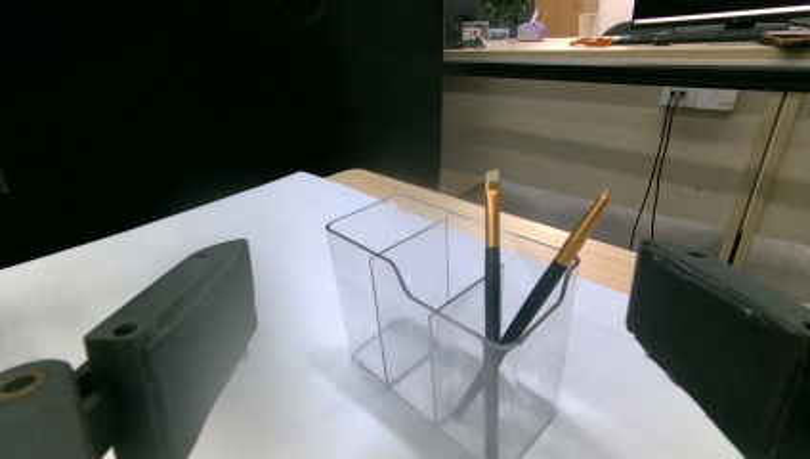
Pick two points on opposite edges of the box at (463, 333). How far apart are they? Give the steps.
Real size ≈ 13.2 cm
Opposite edges: (340, 294), (562, 365)
Size in pixels = √((562 − 340)² + (365 − 294)²) = 233 px
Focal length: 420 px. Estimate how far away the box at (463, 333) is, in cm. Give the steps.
Depth = focal length × real size ÷ size in pixels = 420 × 13.2 ÷ 233 = 23.8 cm
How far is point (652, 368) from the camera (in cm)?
25.8
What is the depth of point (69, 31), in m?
0.98
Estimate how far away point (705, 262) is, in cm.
7.7
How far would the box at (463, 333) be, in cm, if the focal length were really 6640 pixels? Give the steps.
Depth = focal length × real size ÷ size in pixels = 6640 × 13.2 ÷ 233 = 376.2 cm
